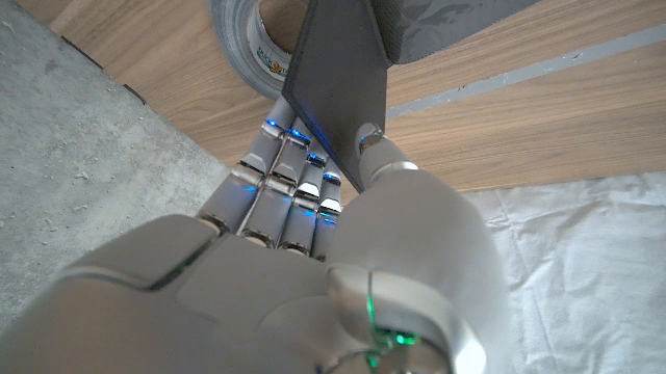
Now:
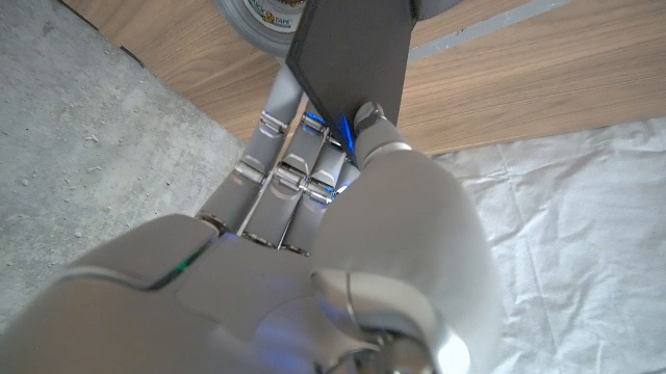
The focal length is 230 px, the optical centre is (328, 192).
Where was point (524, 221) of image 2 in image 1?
[529, 272]
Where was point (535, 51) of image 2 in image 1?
[533, 108]
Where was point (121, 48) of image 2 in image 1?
[124, 86]
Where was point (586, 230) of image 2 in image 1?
[593, 284]
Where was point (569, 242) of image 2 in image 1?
[577, 297]
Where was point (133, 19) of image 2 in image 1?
[140, 60]
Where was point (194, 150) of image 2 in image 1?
[189, 185]
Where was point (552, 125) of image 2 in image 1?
[549, 174]
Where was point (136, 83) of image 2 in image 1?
[136, 119]
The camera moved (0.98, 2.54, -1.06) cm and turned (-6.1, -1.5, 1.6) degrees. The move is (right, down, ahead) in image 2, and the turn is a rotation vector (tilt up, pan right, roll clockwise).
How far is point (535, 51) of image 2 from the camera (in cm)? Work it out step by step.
Match in image 1: (533, 108)
Lens distortion: small, but non-square pixels can throw off triangulation
Estimated depth ≈ 29.4 cm
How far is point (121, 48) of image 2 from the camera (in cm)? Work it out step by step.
Match in image 1: (124, 86)
Lens distortion: small, but non-square pixels can throw off triangulation
Estimated depth ≈ 35.7 cm
